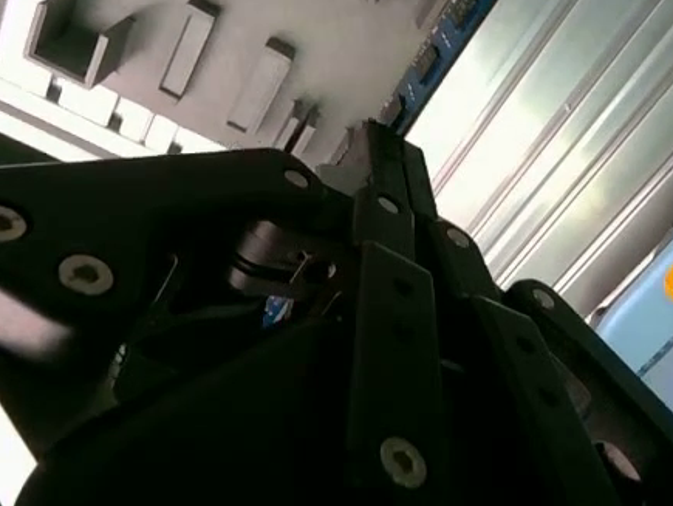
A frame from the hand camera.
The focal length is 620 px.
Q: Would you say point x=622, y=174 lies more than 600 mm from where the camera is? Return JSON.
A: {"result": false}
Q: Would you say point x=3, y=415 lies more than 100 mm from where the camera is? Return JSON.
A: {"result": false}
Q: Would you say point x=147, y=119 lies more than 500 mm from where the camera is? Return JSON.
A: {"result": false}
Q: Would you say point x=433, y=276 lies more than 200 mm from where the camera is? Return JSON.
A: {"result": false}
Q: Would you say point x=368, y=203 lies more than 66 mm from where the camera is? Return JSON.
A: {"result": true}
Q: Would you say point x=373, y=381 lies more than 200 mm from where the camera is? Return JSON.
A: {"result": false}
